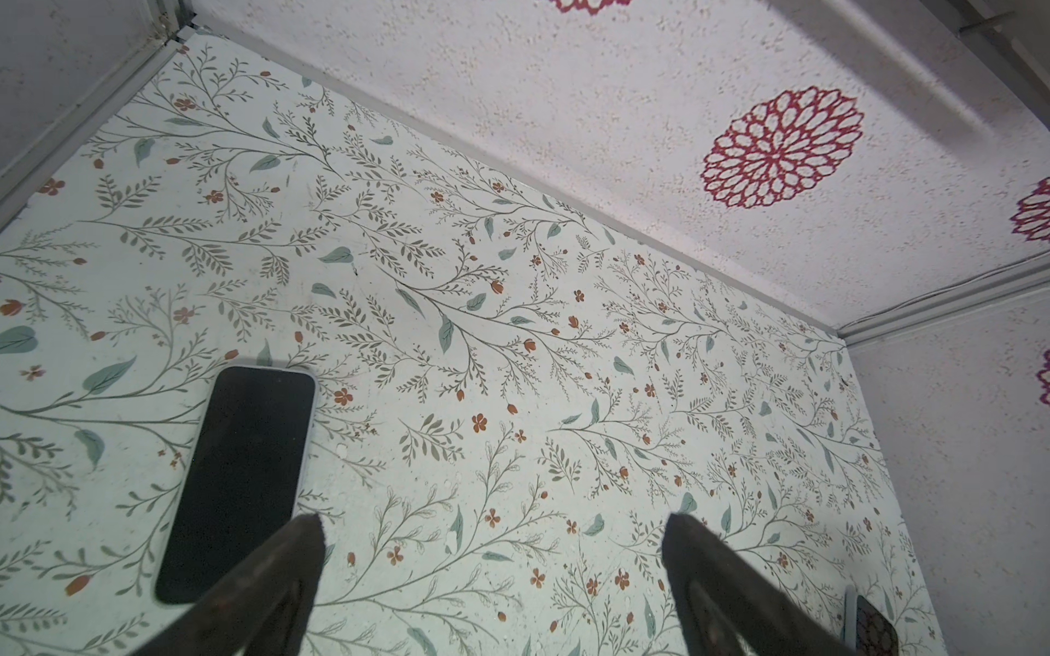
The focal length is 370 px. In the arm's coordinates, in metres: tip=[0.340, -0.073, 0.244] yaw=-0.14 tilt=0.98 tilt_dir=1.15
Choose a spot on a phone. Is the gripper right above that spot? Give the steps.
Phone: at (238, 497)
Where the gripper would land: (376, 526)
Error right in the image ≈ -0.096 m
Error up in the image ≈ 0.018 m
Image right, in the arm's axes = (cos(yaw), sin(yaw)) = (cos(-0.14), sin(-0.14)) = (0.990, -0.140)
Image up, in the arm's axes = (-sin(yaw), cos(yaw)) = (0.140, 0.990)
Move = error right × image right + error up × image up = -0.096 × (0.990, -0.140) + 0.018 × (0.140, 0.990) = (-0.093, 0.031) m
Goal = tip + move = (0.340, -0.073) + (-0.093, 0.031) = (0.247, -0.042) m
Distance to move = √((-0.093)² + 0.031²) = 0.098 m
Lined up (within 0.02 m)? 0.098 ≥ 0.02, so no
